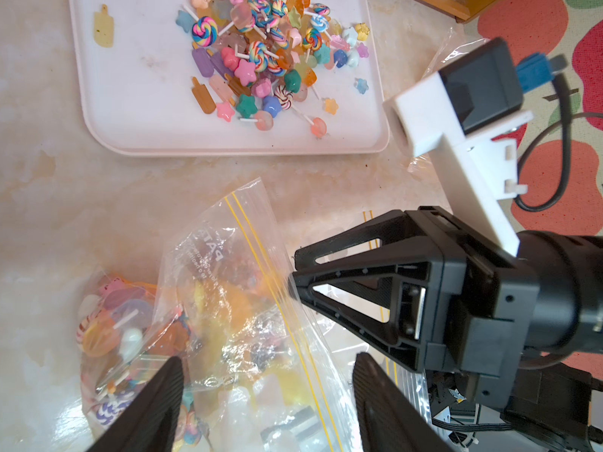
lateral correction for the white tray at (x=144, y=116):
Left: 115 millimetres
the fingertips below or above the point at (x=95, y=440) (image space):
Above
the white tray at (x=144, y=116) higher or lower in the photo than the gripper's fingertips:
Higher
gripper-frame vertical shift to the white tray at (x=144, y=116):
Up: 64 millimetres
